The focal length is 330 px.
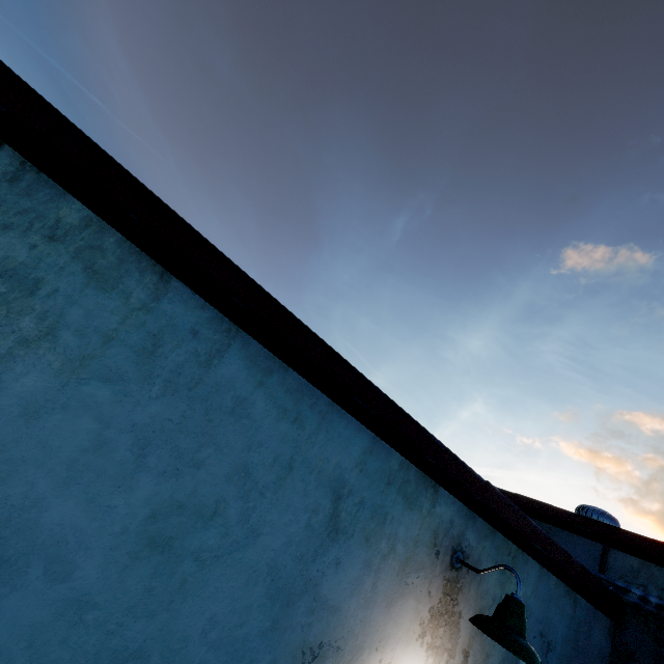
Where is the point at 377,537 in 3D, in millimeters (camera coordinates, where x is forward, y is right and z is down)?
(2350, 319, 1457)

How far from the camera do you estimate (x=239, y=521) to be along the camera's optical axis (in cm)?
189

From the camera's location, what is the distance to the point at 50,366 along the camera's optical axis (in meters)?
1.54

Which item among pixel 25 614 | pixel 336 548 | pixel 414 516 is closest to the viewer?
pixel 25 614

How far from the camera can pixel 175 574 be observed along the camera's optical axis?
171 centimetres

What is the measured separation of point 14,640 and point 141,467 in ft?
2.53

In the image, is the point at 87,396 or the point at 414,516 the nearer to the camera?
the point at 87,396

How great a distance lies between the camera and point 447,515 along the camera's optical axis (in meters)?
2.71

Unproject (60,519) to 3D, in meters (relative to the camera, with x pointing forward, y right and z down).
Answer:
(1.50, -1.23, 0.85)

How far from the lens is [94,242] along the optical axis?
5.48 ft

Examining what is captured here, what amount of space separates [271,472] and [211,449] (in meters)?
0.40

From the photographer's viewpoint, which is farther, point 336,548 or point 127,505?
point 336,548

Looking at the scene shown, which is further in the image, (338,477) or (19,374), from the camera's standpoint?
(338,477)

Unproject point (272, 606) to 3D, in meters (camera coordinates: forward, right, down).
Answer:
(1.94, -0.35, 1.60)

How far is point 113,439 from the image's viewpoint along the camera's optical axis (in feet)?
5.35

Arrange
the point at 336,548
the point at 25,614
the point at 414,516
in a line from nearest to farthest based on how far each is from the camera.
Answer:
the point at 25,614 → the point at 336,548 → the point at 414,516

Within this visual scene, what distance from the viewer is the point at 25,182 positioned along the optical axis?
1.55 meters

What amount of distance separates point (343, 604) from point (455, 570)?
1.08 metres

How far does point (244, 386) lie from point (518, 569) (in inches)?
124

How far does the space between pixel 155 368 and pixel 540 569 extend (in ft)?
13.0

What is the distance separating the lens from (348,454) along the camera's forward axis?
229 cm

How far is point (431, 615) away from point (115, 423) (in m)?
2.65

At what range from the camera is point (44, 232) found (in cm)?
157
